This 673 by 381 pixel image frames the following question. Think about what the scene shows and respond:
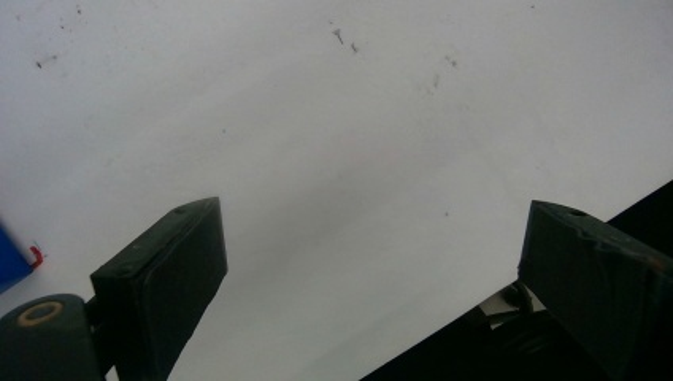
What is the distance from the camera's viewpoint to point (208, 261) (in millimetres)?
87

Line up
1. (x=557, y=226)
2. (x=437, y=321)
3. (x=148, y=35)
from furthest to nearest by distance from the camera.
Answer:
(x=437, y=321), (x=148, y=35), (x=557, y=226)

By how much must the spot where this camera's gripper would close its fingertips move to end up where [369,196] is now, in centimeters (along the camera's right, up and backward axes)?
(0.7, 0.5, -7.0)

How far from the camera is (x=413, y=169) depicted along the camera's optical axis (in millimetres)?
184

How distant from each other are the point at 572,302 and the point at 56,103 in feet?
0.72

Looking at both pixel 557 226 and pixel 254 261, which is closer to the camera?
pixel 557 226

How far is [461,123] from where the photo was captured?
18.4cm

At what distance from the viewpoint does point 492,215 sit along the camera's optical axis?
0.623ft

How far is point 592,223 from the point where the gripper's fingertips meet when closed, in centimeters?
6.0

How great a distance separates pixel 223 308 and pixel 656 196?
256 millimetres

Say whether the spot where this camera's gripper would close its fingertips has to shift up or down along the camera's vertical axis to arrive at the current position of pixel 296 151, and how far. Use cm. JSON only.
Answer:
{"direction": "up", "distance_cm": 2.8}

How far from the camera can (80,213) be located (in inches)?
6.73

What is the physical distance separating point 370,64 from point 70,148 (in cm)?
15.5

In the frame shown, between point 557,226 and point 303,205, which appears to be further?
point 303,205

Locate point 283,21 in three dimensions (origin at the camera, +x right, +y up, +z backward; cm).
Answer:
(-2.7, 8.5, -17.2)

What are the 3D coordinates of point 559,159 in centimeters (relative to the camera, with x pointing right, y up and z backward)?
(12.4, 1.8, -19.0)

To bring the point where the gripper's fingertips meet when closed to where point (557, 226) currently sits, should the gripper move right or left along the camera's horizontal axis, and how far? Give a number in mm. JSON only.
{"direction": "right", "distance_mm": 42}

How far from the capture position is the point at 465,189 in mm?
187

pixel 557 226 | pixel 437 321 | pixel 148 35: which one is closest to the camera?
pixel 557 226

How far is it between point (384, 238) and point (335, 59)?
9.7 cm

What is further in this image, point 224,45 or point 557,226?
point 224,45

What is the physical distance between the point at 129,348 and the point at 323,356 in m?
0.14

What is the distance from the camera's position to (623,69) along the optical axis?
190 mm

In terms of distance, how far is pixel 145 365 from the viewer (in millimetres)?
62

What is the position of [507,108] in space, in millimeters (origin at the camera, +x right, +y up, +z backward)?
(92, 45, -186)

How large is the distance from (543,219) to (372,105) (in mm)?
113

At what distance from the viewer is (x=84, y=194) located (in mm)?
170
